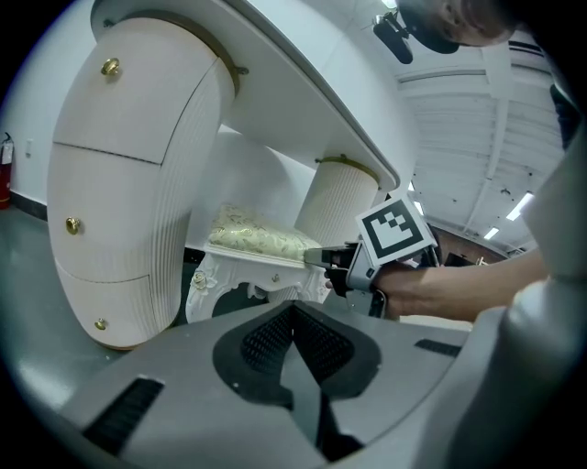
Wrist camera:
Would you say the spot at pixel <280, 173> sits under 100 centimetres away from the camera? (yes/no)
yes
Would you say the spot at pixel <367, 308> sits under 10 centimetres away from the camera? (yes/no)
no
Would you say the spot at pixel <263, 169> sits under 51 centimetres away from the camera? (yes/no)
no
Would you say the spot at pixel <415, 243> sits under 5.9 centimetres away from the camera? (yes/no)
no
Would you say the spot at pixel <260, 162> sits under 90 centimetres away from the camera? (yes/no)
yes
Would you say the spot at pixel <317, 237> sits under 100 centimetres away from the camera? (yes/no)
yes
